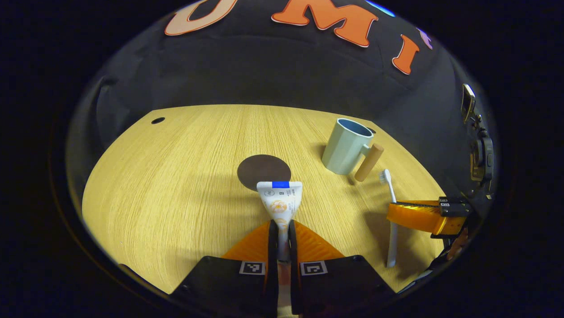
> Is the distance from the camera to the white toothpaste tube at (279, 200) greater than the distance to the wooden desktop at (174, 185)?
Nope
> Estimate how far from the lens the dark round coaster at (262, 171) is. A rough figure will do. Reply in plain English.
In camera coordinates, the dark round coaster at (262, 171) has a depth of 24 cm.
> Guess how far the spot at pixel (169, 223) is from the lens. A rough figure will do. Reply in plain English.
The distance between the lens and the spot at pixel (169, 223) is 14 cm.
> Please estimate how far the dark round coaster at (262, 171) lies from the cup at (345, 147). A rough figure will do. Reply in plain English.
The actual distance between the dark round coaster at (262, 171) and the cup at (345, 147) is close to 15 cm.
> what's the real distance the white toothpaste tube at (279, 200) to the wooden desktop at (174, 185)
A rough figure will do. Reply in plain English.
Taking depth into account, the white toothpaste tube at (279, 200) and the wooden desktop at (174, 185) are 19 cm apart.
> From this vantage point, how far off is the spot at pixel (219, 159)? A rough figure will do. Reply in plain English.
The camera's distance to the spot at pixel (219, 159) comes out to 25 cm.
